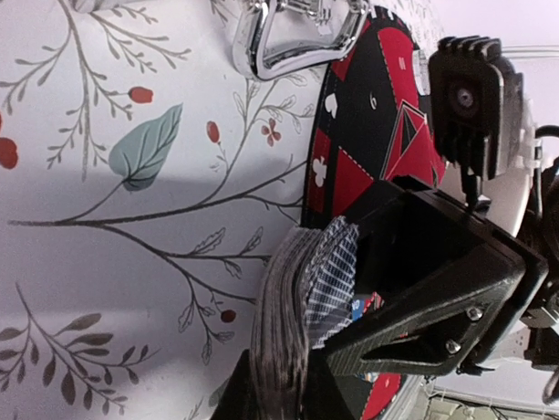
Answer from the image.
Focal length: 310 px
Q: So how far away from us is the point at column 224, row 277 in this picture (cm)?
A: Its depth is about 11.6cm.
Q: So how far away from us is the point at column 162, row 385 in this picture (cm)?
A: Its depth is about 9.4cm.
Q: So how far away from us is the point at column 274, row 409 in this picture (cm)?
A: Its depth is about 6.2cm.
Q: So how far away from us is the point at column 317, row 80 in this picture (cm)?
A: Its depth is about 16.1cm.
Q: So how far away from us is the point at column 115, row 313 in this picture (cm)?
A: Its depth is about 8.1cm.
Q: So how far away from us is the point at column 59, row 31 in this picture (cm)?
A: Its depth is about 6.1cm.
